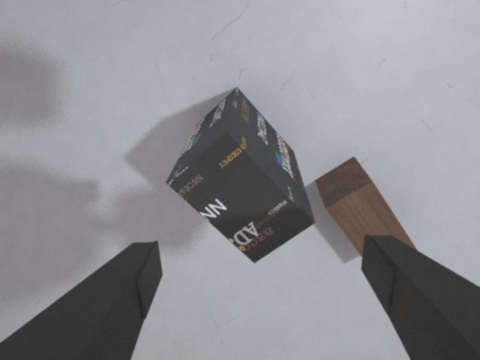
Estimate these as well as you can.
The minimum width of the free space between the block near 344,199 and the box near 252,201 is 2.7 cm.
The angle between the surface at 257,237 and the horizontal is 0°.
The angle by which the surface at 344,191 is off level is 90°.
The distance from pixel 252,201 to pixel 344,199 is 7.7 cm.
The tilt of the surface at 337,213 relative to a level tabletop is 0°.
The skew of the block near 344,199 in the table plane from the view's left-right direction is 53°.
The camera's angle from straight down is 27°.
